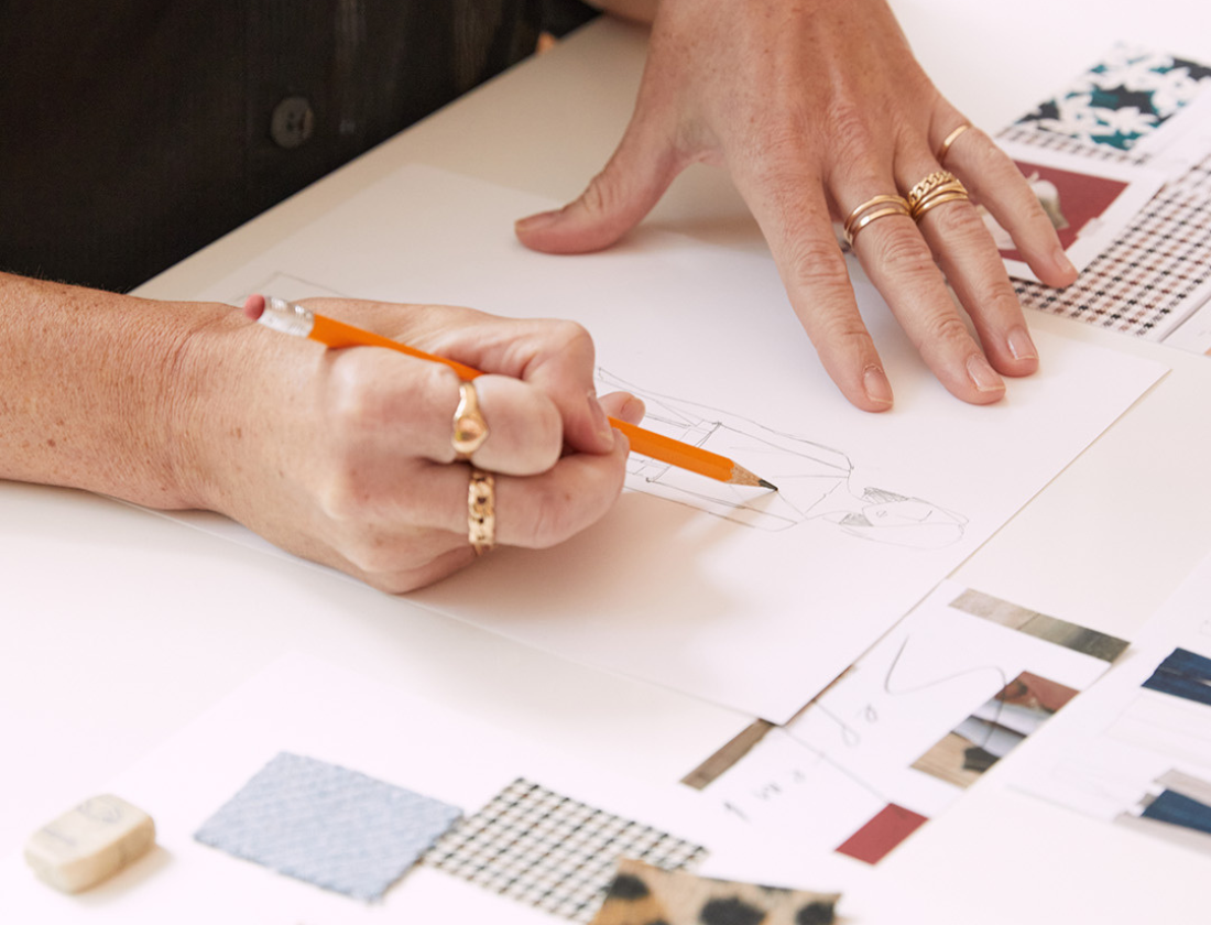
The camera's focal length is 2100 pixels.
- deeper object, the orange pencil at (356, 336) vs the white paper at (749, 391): white paper
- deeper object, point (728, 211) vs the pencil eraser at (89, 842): point (728, 211)
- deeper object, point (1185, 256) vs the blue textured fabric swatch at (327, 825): point (1185, 256)
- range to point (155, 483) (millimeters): 688
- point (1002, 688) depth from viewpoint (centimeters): 61.4
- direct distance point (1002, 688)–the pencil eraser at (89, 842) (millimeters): 262
